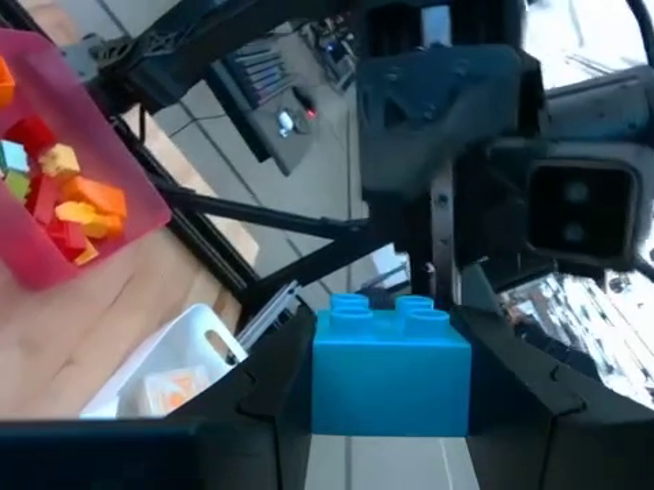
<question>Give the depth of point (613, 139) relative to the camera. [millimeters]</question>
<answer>218 millimeters.</answer>
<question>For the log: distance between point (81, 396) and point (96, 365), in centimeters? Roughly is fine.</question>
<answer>4 centimeters.</answer>
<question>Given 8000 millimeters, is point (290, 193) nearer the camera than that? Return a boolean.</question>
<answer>True</answer>
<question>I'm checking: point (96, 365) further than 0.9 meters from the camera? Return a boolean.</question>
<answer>False</answer>
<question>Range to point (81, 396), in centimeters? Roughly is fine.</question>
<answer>43 centimeters.</answer>
